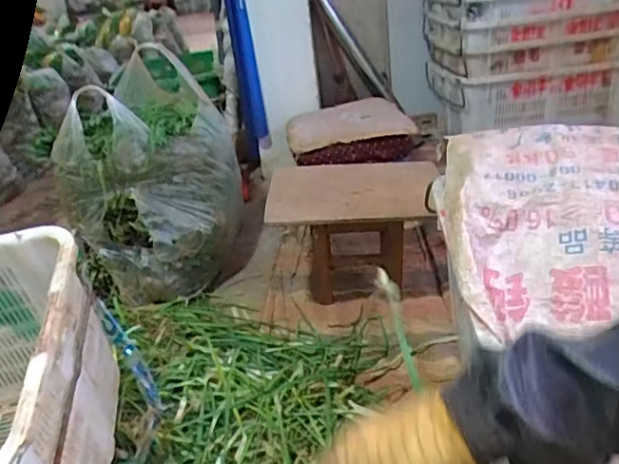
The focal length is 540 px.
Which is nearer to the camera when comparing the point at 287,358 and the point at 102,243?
the point at 287,358

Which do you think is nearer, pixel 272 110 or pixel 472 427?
pixel 472 427

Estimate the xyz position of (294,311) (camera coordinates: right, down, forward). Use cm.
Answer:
(-3.8, 19.7, 133.1)

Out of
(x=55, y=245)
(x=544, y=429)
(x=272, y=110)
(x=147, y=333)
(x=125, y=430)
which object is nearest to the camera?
(x=544, y=429)

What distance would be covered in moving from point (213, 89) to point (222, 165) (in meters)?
0.642

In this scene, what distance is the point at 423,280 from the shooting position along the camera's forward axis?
1347 millimetres

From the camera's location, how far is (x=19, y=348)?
1.039m

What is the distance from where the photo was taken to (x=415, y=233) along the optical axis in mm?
1600

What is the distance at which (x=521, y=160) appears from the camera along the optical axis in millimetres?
852

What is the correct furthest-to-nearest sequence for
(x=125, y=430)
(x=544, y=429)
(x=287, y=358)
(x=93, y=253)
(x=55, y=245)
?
(x=93, y=253)
(x=287, y=358)
(x=125, y=430)
(x=55, y=245)
(x=544, y=429)

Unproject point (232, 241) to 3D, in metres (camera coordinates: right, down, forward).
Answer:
(-0.212, 0.027, 1.475)

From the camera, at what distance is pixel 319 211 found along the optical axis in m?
1.187

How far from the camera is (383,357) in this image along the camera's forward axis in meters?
1.138

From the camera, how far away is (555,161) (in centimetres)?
84.4

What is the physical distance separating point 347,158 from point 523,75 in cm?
71.6

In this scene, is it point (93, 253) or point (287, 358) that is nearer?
point (287, 358)

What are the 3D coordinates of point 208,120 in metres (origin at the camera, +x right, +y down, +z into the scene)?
(-0.284, -0.315, 1.512)

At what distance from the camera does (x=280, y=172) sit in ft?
4.387

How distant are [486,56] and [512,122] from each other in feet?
0.967

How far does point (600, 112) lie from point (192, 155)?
1527 mm

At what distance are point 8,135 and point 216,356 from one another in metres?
1.701

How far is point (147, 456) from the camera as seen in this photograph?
0.933 meters

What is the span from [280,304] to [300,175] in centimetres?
33.2
